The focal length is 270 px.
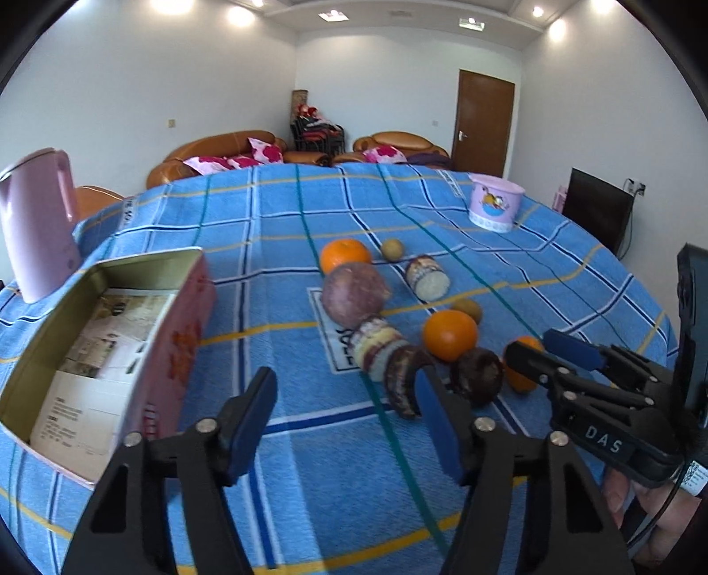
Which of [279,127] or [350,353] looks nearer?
[350,353]

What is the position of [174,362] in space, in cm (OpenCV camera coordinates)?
(-10.4, 3.6, 13.7)

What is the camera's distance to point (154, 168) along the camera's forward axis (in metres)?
1.801

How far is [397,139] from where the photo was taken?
3.233 m

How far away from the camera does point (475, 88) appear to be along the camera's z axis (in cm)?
269.5

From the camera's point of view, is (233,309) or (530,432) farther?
(233,309)

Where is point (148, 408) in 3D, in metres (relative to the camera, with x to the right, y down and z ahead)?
(-0.099, 0.053, 0.101)

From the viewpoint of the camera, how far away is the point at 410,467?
0.119 m

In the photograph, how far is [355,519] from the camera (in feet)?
0.312

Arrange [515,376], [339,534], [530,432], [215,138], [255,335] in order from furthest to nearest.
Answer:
[215,138]
[255,335]
[515,376]
[530,432]
[339,534]

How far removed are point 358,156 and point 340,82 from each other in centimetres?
157.9

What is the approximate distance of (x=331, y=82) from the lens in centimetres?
318.8

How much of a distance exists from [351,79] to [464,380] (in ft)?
14.963

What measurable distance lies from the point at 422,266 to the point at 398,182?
0.297 meters

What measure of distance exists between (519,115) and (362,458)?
4593 millimetres

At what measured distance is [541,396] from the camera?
147 millimetres

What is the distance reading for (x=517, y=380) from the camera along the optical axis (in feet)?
0.493
